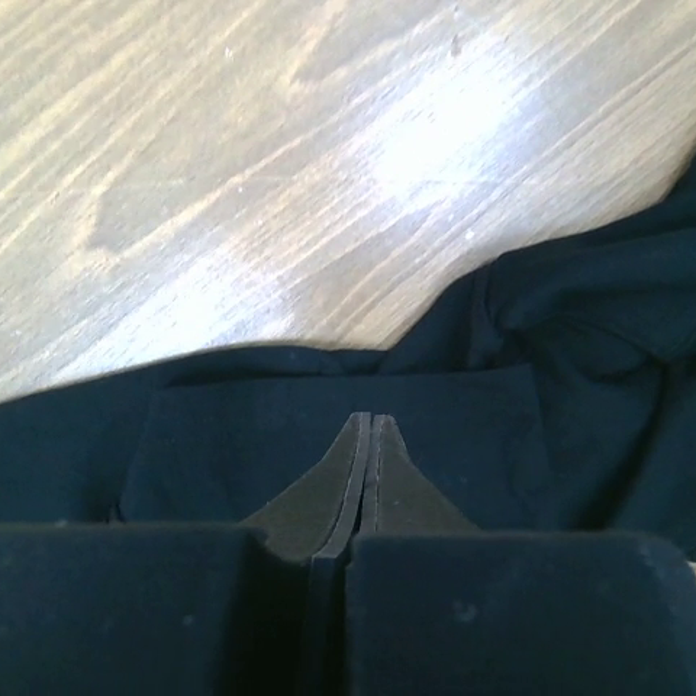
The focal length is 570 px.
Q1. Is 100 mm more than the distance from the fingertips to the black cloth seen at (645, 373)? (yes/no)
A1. No

